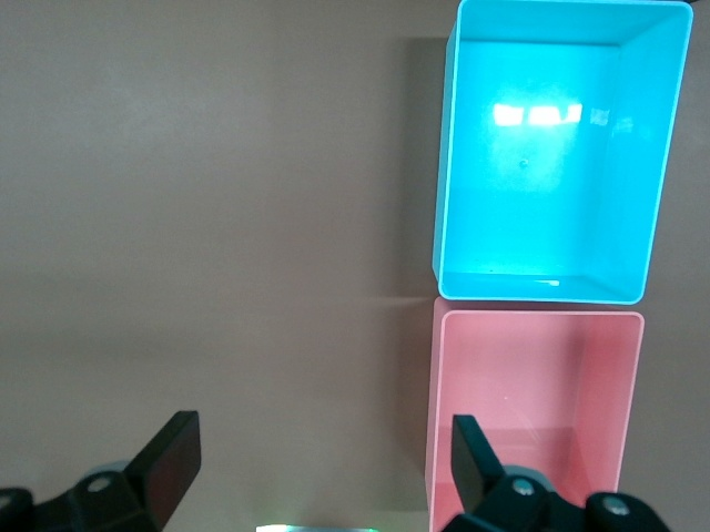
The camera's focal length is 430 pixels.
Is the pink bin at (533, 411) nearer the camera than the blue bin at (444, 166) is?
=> No
